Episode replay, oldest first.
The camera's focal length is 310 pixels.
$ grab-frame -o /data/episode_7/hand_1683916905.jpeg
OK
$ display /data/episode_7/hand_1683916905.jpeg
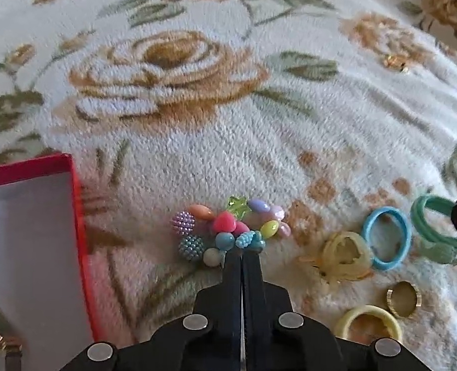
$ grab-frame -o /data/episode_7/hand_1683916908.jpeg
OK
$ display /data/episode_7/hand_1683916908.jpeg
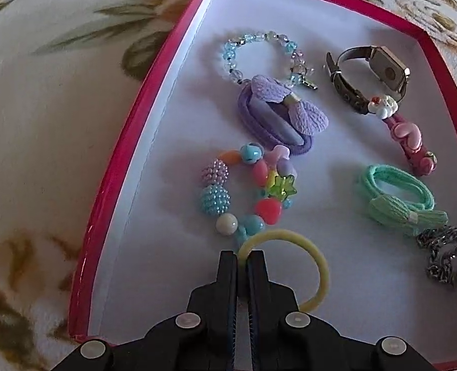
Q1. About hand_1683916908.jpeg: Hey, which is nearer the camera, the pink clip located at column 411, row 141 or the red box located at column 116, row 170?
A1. It looks like the red box is nearer.

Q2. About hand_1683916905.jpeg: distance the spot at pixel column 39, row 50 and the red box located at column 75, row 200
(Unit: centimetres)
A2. approx 17.3 cm

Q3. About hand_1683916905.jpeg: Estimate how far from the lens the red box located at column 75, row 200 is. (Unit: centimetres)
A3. 13.9 cm from the camera.

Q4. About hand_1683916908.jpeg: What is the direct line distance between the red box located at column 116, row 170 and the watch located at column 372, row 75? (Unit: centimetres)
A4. My estimate is 19.9 cm.

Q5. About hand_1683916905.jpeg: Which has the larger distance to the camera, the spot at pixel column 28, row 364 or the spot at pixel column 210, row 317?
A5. Looks like the spot at pixel column 28, row 364.

